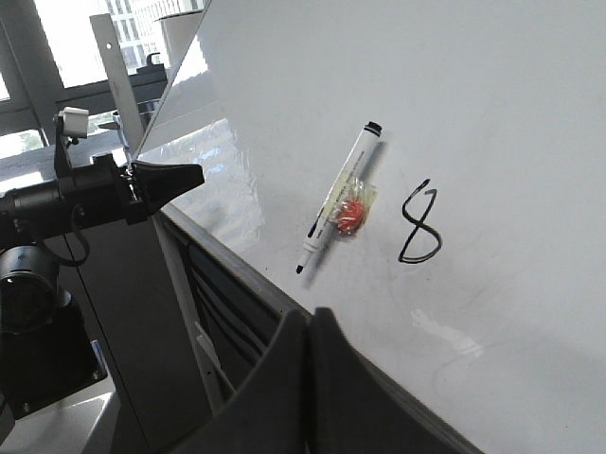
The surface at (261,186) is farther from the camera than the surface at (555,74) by 25 centimetres.
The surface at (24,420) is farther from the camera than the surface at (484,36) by 16 centimetres.
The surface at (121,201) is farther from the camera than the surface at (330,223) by 6 centimetres.
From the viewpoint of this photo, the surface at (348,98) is 45 centimetres away.
